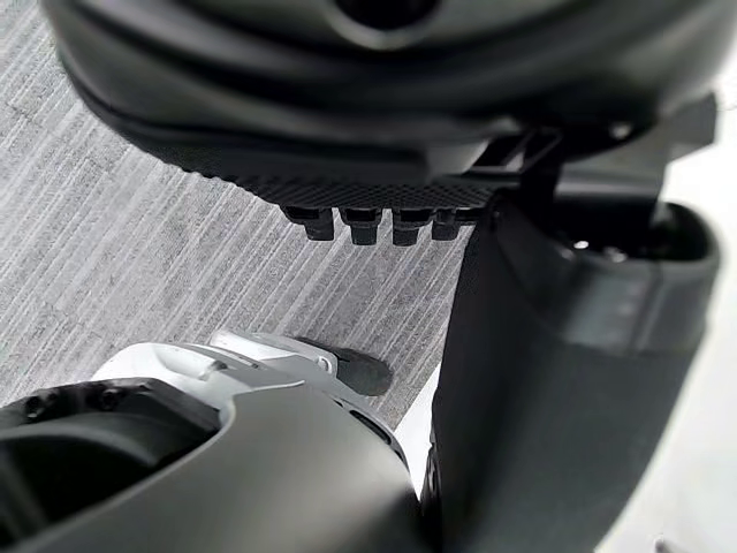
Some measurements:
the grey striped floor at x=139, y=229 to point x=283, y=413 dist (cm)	62.4
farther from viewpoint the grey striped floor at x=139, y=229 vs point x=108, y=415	grey striped floor at x=139, y=229
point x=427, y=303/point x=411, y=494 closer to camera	point x=411, y=494
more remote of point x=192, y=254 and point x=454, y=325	point x=192, y=254
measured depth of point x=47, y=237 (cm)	55.3
